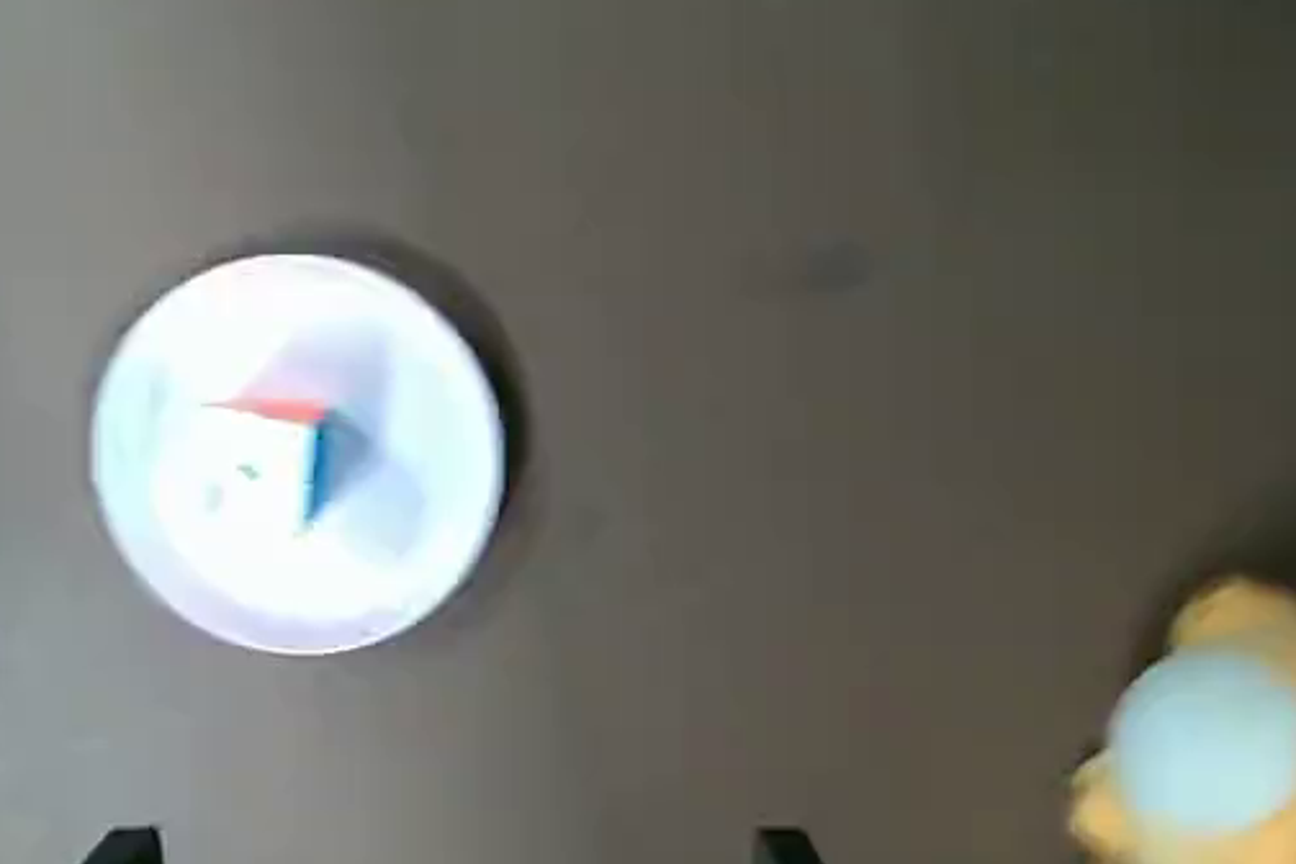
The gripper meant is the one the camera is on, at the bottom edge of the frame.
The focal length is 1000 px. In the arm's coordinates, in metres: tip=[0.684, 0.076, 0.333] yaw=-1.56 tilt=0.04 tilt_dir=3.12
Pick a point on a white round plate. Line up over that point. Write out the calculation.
White round plate: at (417, 546)
Where the gripper would land: (508, 492)
Gap right in the image: about -0.043 m
Gap up in the image: about -0.024 m
Image right, in the arm's axes = (cos(yaw), sin(yaw)) = (cos(-1.56), sin(-1.56)) = (0.011, -1.000)
Image up, in the arm's axes = (-sin(yaw), cos(yaw)) = (1.000, 0.011)
Move = gap right * image right + gap up * image up = -0.043 * (0.011, -1.000) + (-0.024) * (1.000, 0.011) = (-0.024, 0.043) m
Goal = tip + move = (0.684, 0.076) + (-0.024, 0.043) = (0.660, 0.119) m
Distance to move = sqrt((-0.024)^2 + 0.043^2) = 0.049 m
Lined up before the move (within 0.02 m)? 0.049 >= 0.02, so no
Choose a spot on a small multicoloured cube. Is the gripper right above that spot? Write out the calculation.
Small multicoloured cube: at (276, 459)
Where the gripper would land: (508, 492)
Gap right in the image: about -0.098 m
Gap up in the image: about 0.024 m
Image right, in the arm's axes = (cos(yaw), sin(yaw)) = (cos(-1.56), sin(-1.56)) = (0.011, -1.000)
Image up, in the arm's axes = (-sin(yaw), cos(yaw)) = (1.000, 0.011)
Move = gap right * image right + gap up * image up = -0.098 * (0.011, -1.000) + 0.024 * (1.000, 0.011) = (0.023, 0.098) m
Goal = tip + move = (0.684, 0.076) + (0.023, 0.098) = (0.707, 0.174) m
Distance to move = sqrt(0.023^2 + 0.098^2) = 0.101 m
Lined up (within 0.02 m)? 0.101 >= 0.02, so no
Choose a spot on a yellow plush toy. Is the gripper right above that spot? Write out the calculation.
Yellow plush toy: at (1217, 816)
Where the gripper would land: (508, 492)
Gap right in the image: about 0.279 m
Gap up in the image: about -0.114 m
Image right, in the arm's axes = (cos(yaw), sin(yaw)) = (cos(-1.56), sin(-1.56)) = (0.011, -1.000)
Image up, in the arm's axes = (-sin(yaw), cos(yaw)) = (1.000, 0.011)
Move = gap right * image right + gap up * image up = 0.279 * (0.011, -1.000) + (-0.114) * (1.000, 0.011) = (-0.111, -0.280) m
Goal = tip + move = (0.684, 0.076) + (-0.111, -0.280) = (0.573, -0.204) m
Distance to move = sqrt((-0.111)^2 + (-0.280)^2) = 0.301 m
Lined up (within 0.02 m)? 0.301 >= 0.02, so no
